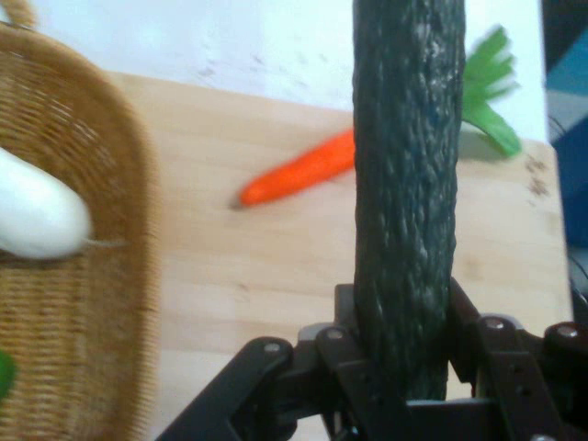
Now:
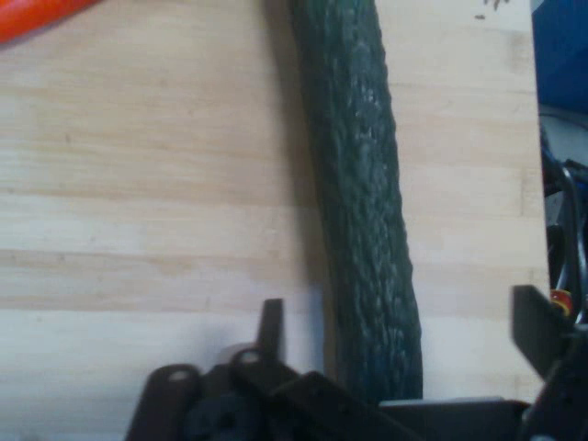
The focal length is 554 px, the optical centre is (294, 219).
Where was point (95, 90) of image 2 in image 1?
[322, 231]
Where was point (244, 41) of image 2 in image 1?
hidden
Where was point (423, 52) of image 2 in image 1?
[500, 221]
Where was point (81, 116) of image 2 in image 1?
[315, 245]
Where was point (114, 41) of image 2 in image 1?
[332, 204]
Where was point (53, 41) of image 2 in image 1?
[300, 202]
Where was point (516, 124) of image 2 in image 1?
[554, 267]
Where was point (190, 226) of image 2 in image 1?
hidden
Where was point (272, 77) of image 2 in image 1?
hidden
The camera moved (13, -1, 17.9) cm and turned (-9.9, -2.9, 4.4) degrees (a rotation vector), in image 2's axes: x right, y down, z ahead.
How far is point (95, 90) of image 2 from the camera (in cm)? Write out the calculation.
In image 1: (322, 231)
Lens distortion: small
With the camera's turn undone = (322, 231) rotated by (9.9, 2.9, -4.4) degrees = (348, 131)
Disparity in x = 348 - 95 = 253 px
Pixels from centre = 348 - 294 = 54 px
Depth = (focal length * move right - pixels from centre * move ahead) / disparity = (554 * 13 - 54 * 17.9) / 253 = (7202 - 966.6) / 253 = 6235.4 / 253 = 24.6 cm
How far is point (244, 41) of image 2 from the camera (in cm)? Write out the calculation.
In image 1: hidden, so can't triangulate
Depth ~ 26.2 cm
